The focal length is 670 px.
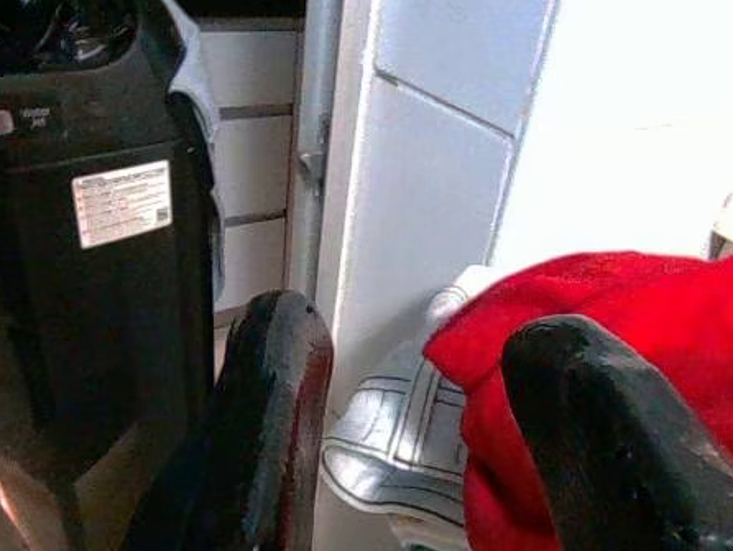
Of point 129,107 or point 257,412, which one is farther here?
point 129,107

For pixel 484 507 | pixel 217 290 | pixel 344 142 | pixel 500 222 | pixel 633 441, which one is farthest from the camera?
pixel 217 290

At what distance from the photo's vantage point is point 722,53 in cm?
32.8

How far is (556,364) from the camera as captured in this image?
0.085 metres

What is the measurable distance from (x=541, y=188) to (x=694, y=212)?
15.3 cm

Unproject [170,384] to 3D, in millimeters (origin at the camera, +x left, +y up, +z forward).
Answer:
(160, -88, 541)

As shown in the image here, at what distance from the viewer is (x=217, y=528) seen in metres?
0.057

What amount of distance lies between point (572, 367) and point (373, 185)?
0.320m

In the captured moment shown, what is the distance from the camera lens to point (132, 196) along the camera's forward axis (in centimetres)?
42.3

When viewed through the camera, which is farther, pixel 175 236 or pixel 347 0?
pixel 175 236

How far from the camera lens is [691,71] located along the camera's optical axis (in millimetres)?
321

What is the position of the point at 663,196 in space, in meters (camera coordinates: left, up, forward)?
(-0.164, 0.044, 0.371)

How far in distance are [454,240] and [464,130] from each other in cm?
5.5

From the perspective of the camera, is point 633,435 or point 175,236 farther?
point 175,236

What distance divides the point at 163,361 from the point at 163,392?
1.38 inches

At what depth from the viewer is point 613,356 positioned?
8.0 cm

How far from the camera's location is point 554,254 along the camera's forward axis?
338mm

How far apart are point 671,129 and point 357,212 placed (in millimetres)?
179

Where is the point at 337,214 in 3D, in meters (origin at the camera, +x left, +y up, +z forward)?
(0.018, 0.038, 0.423)

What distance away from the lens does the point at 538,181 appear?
0.301 meters

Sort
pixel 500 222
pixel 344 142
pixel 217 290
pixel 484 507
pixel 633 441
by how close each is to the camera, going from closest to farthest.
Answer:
pixel 633 441
pixel 484 507
pixel 500 222
pixel 344 142
pixel 217 290

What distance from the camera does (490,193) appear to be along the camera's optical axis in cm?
31.7
